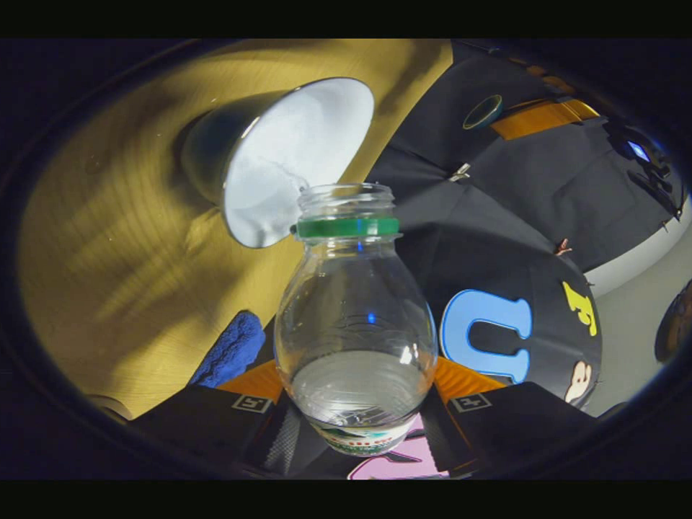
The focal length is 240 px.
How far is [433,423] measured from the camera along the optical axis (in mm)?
62

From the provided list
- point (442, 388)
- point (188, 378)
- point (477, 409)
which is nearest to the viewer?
point (477, 409)

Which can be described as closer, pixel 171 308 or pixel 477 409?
pixel 477 409

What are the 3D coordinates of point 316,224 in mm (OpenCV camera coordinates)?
(-9, -12, 71)

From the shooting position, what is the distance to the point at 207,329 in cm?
13.3

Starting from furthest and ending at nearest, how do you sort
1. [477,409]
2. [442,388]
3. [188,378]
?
[188,378] > [442,388] > [477,409]

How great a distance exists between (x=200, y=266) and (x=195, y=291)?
1.8 cm

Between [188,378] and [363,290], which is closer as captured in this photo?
[363,290]

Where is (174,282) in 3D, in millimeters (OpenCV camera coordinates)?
(-80, 11, 83)

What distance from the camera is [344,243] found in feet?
0.238

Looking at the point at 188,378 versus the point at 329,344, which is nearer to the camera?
the point at 329,344

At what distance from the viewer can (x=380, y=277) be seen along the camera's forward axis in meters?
0.073

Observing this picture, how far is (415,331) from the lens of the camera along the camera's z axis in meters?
0.071

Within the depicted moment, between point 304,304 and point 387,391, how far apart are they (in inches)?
1.81

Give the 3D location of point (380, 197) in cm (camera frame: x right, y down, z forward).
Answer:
(1.1, -2.3, 7.3)

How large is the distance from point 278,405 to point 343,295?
0.182 ft

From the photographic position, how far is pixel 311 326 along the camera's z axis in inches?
2.83

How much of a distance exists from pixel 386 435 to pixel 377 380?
0.041m

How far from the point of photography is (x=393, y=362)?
0.068m

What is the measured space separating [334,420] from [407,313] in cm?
5.8

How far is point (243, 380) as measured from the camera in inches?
3.21

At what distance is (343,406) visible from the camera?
0.224ft

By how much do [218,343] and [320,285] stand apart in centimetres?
14.1
